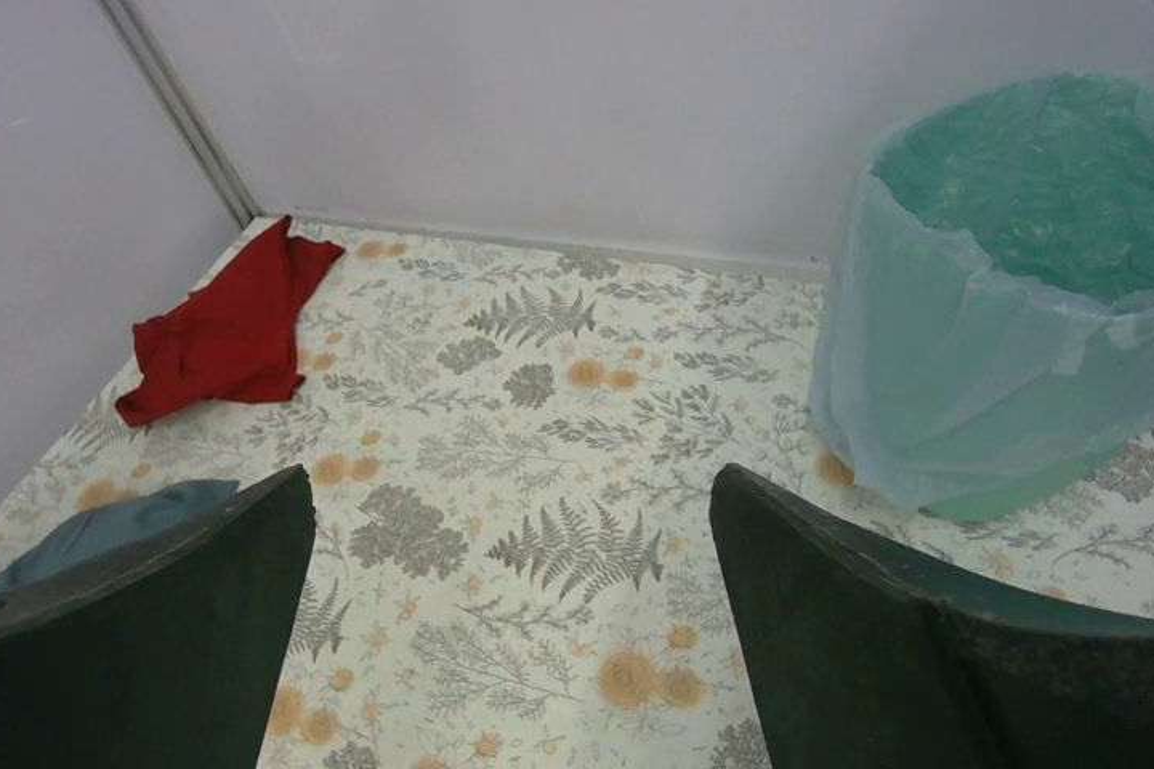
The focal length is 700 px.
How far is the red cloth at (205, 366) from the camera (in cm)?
84.4
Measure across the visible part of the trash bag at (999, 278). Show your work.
Physical span ≈ 31.3 cm
Endpoints: (999, 88), (999, 515)
Span in the image = 515 − 88 = 427 px
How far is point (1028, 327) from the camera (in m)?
0.38
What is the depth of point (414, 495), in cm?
68.5
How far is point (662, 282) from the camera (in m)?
0.80
